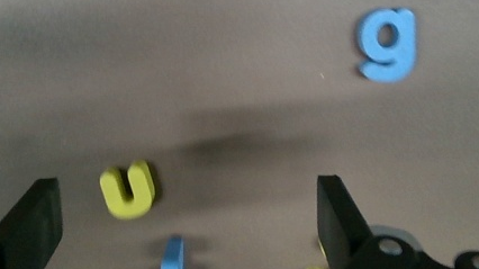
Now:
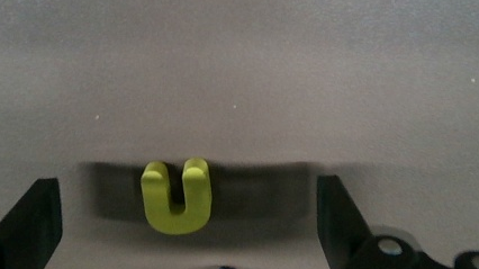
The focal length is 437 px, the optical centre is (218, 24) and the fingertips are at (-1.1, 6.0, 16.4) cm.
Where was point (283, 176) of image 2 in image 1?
[203, 162]
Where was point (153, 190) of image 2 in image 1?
[110, 188]
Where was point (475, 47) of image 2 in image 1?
[319, 51]
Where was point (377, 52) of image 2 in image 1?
[253, 64]
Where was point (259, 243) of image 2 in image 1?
[194, 215]
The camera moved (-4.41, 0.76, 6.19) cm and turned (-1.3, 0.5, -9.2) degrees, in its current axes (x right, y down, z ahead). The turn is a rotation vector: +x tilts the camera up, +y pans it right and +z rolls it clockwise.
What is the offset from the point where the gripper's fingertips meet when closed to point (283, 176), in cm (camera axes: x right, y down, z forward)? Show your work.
Same point in image 1: (203, 162)
Lens distortion: small
Corrected for the turn = (203, 162) rotated by (1.3, -0.5, 9.2) degrees = (178, 147)
Shift in x = 178 - 283 = -105 px
Pixels from centre = 178 - 218 = -40 px
Depth = (focal length * move right - pixels from centre * move ahead) / shift = (437 * (-4.41) - (-40) * 6.19) / (-105) = (-1927.17 - (-247.6)) / (-105) = -1679.57 / (-105) = 16.0 cm
Right of the camera = (x - centre x) * depth / focal length = (283 - 218) * 16.0 / 437 = 2.4 cm
Down from the camera = (y - centre y) * depth / focal length = (176 - 24) * 16.0 / 437 = 5.6 cm
From the fingertips = (right, down, depth) - fingertips = (2.4, 5.6, 16.0) - (-1.1, 6.0, 16.4) = (3.5, -0.4, -0.4) cm
Is that point where the fingertips would close? maybe
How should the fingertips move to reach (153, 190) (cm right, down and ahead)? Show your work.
Same point in image 1: (110, 188)
Lens distortion: small
Corrected for the turn = (110, 188) rotated by (1.3, -0.5, 9.2) degrees = (83, 158)
Shift in x = 83 - 153 = -70 px
Pixels from centre = 83 - 218 = -135 px
Depth = (focal length * move right - pixels from centre * move ahead) / shift = (437 * (-4.41) - (-135) * 6.19) / (-70) = (-1927.17 - (-835.65)) / (-70) = -1091.52 / (-70) = 15.6 cm
Right of the camera = (x - centre x) * depth / focal length = (153 - 218) * 15.6 / 437 = -2.3 cm
Down from the camera = (y - centre y) * depth / focal length = (190 - 24) * 15.6 / 437 = 5.9 cm
From the fingertips = (right, down, depth) - fingertips = (-2.3, 5.9, 15.6) - (-1.1, 6.0, 16.4) = (-1.2, -0.1, -0.8) cm
Is that point where the fingertips would close? yes
